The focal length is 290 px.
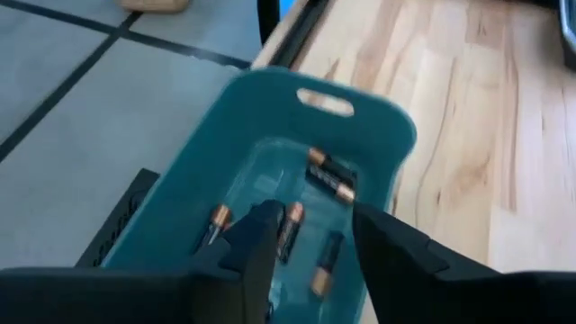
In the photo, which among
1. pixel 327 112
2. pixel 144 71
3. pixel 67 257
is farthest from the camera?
pixel 144 71

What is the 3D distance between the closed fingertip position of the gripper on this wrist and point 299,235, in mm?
137

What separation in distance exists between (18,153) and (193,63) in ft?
2.93

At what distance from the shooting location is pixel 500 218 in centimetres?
25.1

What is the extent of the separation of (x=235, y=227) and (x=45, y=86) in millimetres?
1930

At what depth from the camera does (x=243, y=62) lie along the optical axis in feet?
5.12

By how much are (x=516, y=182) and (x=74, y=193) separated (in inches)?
56.84

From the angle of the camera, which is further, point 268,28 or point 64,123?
point 64,123

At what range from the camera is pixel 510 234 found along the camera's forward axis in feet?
0.80

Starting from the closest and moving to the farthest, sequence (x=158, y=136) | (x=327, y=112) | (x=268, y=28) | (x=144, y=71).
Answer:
(x=327, y=112), (x=268, y=28), (x=158, y=136), (x=144, y=71)

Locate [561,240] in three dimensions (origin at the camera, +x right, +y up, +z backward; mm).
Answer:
(226, -64, -241)

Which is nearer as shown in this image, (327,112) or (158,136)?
(327,112)

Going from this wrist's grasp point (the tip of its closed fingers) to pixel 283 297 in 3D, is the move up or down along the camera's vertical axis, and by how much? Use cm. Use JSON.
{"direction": "down", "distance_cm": 8.1}

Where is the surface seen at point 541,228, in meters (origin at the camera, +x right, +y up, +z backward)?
(0.214, -0.054, -0.246)

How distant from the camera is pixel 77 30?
1.71 meters

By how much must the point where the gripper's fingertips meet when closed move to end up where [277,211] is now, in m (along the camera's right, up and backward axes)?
(-0.015, 0.003, 0.010)

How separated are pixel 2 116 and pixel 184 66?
2.912ft

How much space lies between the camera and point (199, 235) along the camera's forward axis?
234 millimetres

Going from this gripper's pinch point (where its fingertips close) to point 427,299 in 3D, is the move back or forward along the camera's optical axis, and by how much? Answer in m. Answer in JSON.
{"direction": "back", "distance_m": 0.051}

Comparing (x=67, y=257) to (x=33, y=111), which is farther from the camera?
(x=33, y=111)

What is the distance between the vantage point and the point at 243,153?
0.872ft

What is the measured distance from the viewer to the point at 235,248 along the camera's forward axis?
68 millimetres

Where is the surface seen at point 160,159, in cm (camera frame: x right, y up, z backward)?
(-56.8, 2.2, -126.7)

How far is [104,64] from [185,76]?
0.47 meters

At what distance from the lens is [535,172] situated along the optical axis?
0.895 feet

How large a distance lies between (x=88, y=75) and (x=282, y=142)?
5.566 ft

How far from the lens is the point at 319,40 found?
365 mm
